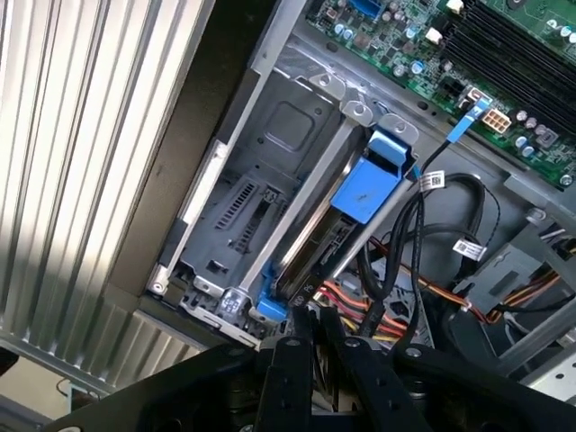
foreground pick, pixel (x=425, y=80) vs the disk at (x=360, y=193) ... The disk at (x=360, y=193)
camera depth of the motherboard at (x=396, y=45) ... 10.1 inches
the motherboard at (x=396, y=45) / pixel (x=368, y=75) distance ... 1.2 inches
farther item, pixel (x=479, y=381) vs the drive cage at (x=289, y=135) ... The drive cage at (x=289, y=135)
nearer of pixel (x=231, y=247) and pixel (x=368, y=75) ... Pixel (x=231, y=247)
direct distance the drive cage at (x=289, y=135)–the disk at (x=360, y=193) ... 6.6 inches
